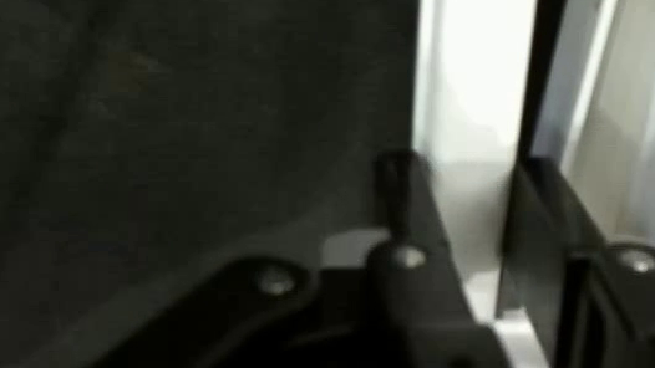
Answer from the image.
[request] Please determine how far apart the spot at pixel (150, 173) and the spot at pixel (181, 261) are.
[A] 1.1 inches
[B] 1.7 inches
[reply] A
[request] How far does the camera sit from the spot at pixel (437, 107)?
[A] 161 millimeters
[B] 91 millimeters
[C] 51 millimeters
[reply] A
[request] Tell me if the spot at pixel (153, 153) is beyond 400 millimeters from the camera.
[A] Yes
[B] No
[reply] B
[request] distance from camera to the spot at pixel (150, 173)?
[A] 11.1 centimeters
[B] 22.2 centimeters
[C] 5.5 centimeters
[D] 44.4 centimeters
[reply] B
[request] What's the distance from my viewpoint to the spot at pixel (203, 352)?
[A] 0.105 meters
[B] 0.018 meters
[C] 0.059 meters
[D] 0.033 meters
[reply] A
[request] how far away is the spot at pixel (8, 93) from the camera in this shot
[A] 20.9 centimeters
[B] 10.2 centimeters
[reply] A
